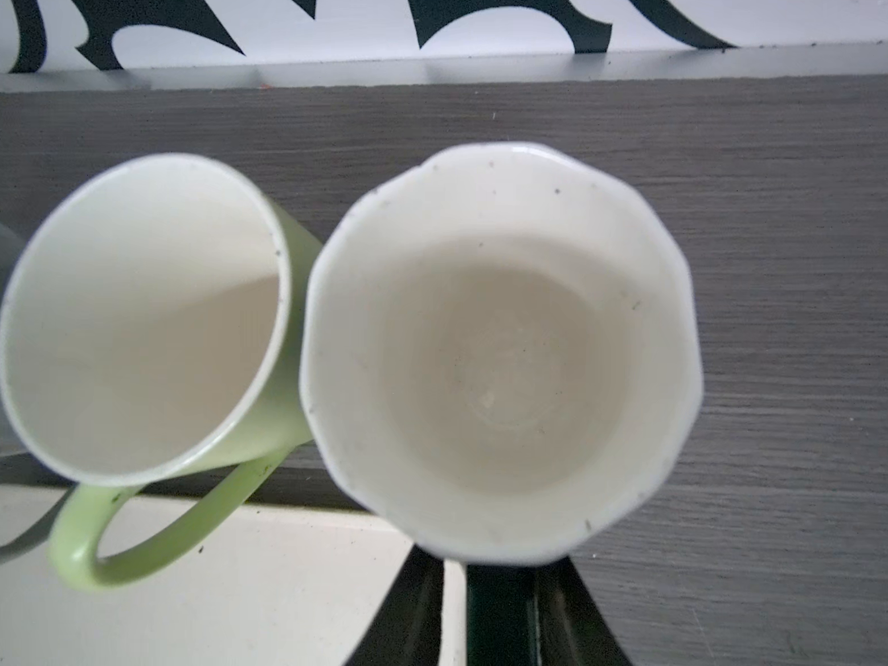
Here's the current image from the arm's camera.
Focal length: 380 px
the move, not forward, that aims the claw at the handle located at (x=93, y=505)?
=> left: 10.7cm, up: 0.3cm
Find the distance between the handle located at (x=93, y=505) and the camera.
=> 10.2cm
